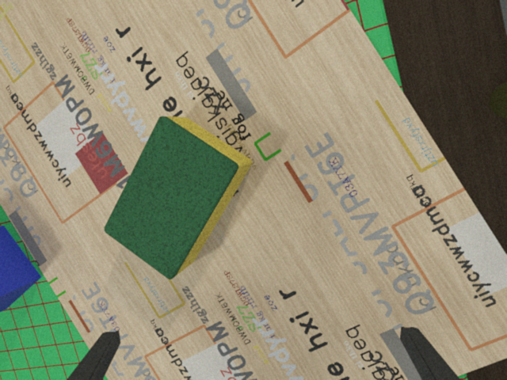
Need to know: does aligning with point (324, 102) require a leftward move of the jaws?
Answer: Nope
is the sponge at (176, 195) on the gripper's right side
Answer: Nope
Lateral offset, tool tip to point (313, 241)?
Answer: From here, 4.0 centimetres to the right.
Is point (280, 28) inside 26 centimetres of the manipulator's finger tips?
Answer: Yep
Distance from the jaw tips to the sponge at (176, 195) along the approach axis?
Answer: 13.6 centimetres along the approach axis.
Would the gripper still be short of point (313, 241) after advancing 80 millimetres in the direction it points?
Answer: Yep
